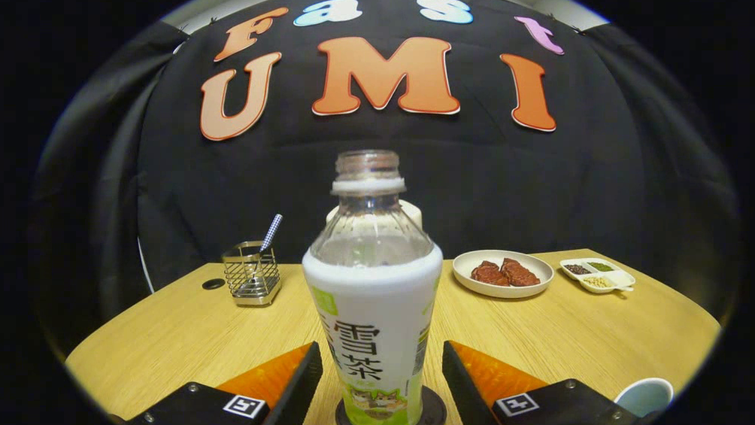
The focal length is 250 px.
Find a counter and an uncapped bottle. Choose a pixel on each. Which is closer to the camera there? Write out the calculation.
Counter: pixel (573, 335), depth ~ 22.9 cm
Uncapped bottle: pixel (374, 297), depth ~ 8.3 cm
Comparison: 8.3 < 22.9
Closer: uncapped bottle
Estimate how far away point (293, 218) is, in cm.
55.6
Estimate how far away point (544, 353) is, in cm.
21.5
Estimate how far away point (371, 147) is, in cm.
50.0
